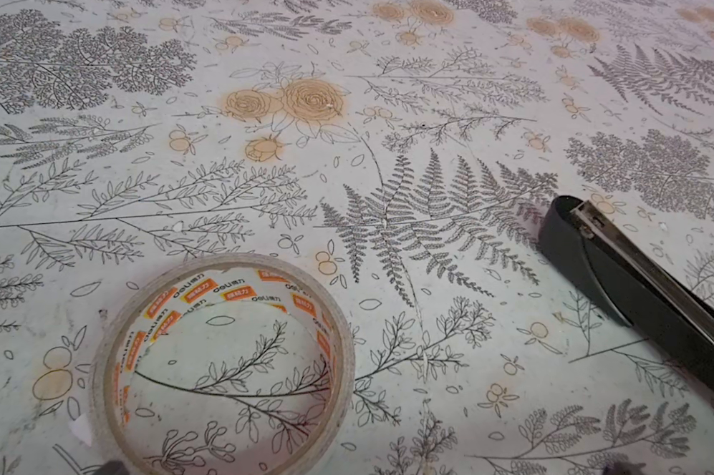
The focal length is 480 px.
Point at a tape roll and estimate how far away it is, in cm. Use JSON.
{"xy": [225, 372], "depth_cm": 19.5}
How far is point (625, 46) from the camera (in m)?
0.453
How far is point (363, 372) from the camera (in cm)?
20.5
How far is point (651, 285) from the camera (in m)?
0.228
